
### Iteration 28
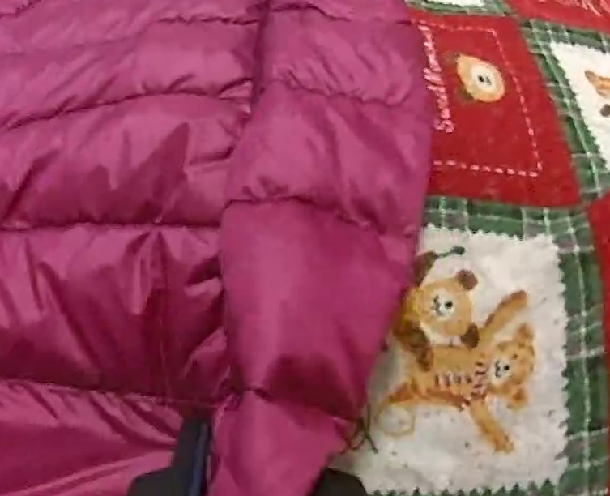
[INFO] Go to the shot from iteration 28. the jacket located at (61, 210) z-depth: 14.6 cm.

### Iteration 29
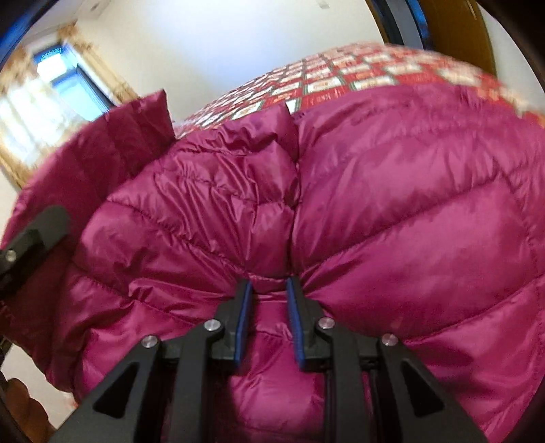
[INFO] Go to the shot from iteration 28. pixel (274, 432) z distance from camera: 9.3 cm.
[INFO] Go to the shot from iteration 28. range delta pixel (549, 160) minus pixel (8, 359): 3.6 cm.
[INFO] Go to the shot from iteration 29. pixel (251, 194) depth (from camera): 13.1 cm.
